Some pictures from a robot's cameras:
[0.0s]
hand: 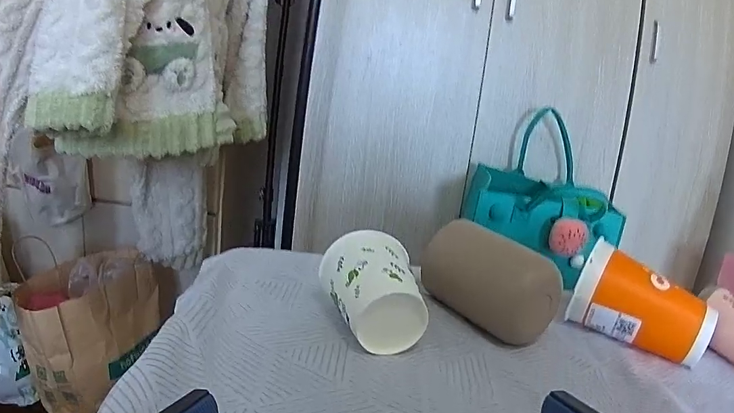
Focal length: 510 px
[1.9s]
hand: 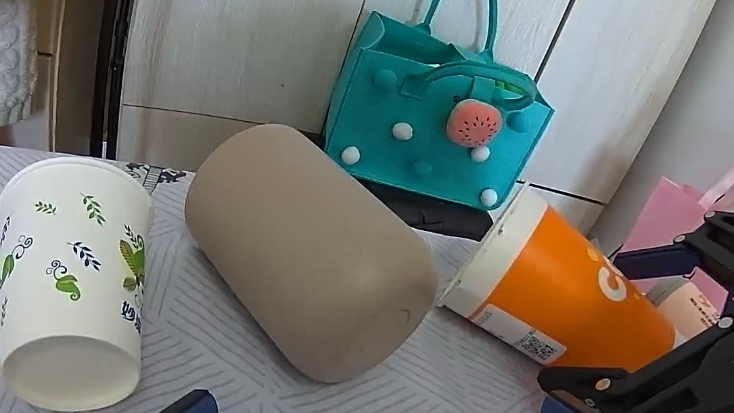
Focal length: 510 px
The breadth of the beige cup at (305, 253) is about 7.2 cm.
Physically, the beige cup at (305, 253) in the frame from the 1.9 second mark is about 11.9 cm in length.
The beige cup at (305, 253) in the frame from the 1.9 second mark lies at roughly 18.9 cm from the camera.
